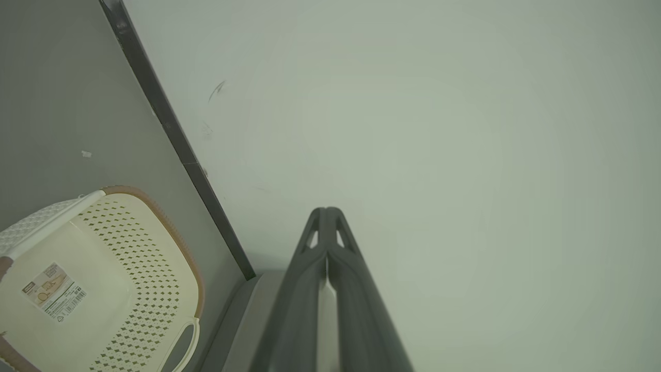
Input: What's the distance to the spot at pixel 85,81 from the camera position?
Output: 0.411 metres
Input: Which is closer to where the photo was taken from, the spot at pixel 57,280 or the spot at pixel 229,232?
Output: the spot at pixel 57,280
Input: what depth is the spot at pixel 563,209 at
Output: 0.509 metres
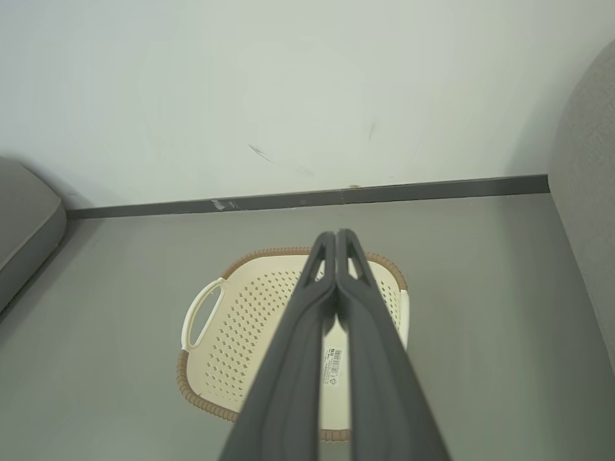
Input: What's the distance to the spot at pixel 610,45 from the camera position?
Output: 0.327 metres
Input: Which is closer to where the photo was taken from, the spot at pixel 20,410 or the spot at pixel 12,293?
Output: the spot at pixel 20,410
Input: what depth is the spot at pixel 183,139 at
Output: 0.694 metres
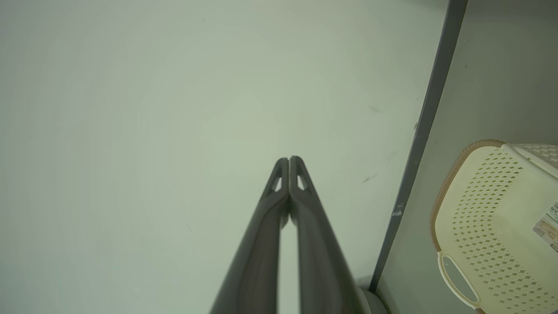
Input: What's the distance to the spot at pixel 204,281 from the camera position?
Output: 0.872 metres
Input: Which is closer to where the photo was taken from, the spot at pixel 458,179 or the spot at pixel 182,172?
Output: the spot at pixel 458,179
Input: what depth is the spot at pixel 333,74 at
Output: 0.505 metres
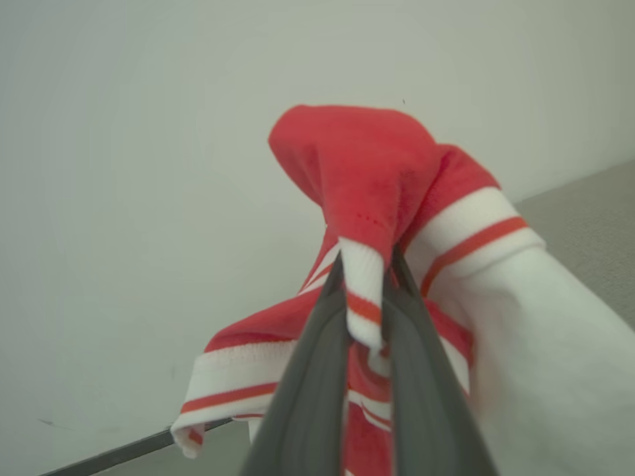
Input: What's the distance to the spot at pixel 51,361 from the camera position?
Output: 0.526 metres
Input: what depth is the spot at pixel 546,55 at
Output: 0.502 metres
